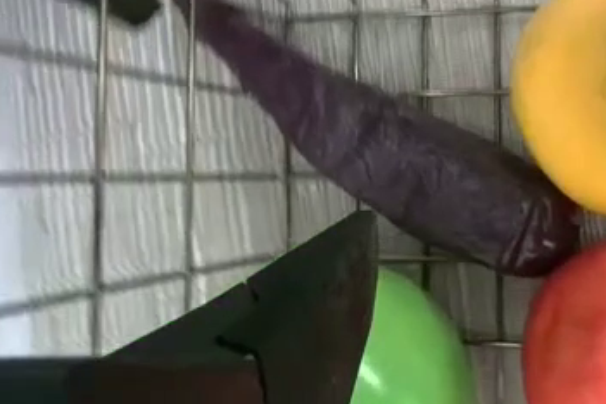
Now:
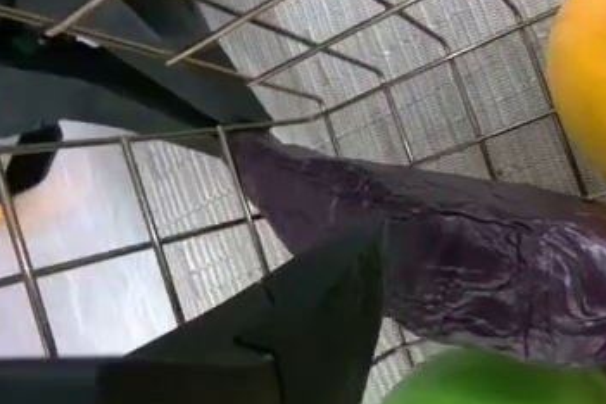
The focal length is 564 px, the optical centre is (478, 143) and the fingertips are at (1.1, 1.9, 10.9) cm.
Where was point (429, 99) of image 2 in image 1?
[390, 43]
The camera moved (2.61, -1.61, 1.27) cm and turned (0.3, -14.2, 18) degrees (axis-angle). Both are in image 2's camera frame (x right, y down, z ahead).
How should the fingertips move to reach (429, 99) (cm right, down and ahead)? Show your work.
Match in image 1: (390, 43)
Lens distortion: small
With the camera's turn undone = (390, 43) rotated by (-0.3, 14.2, -18) degrees = (503, 57)
Disparity in x = 503 - 429 = 74 px
Pixels from centre = 503 - 478 = 25 px
Depth = (focal length * move right - pixels from centre * move ahead) / disparity = (564 * 2.61 - 25 * 1.27) / 74 = (1472.04 - 31.75) / 74 = 1440.29 / 74 = 19.5 cm
Right of the camera = (x - centre x) * depth / focal length = (429 - 478) * 19.5 / 564 = -1.7 cm
Down from the camera = (y - centre y) * depth / focal length = (99 - 143) * 19.5 / 564 = -1.5 cm
Offset = (right, down, depth) - fingertips = (-1.7, -1.5, 19.5) - (1.1, 1.9, 10.9) = (-2.8, -3.4, 8.6) cm
Between the fingers? no
